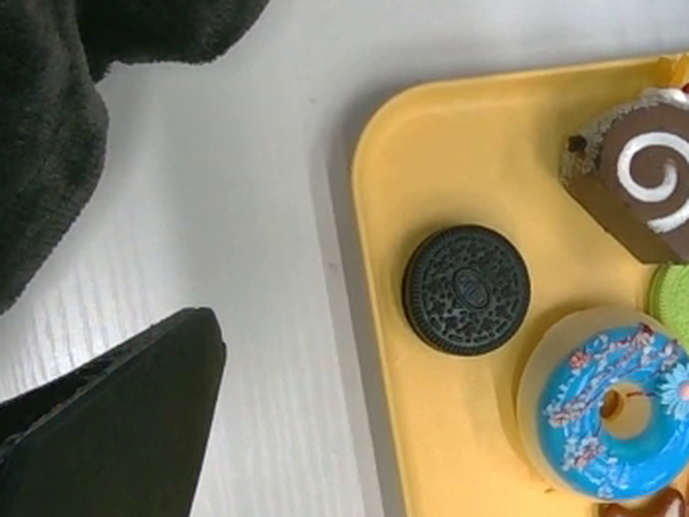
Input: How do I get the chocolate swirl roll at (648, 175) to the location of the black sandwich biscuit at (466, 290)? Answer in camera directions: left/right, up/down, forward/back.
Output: 0.064m left, 0.040m down and 0.001m forward
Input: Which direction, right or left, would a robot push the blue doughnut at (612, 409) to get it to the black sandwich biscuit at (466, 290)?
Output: left
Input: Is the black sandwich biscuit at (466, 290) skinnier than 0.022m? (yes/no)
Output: no
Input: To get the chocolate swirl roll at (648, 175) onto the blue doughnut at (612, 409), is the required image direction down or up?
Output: down
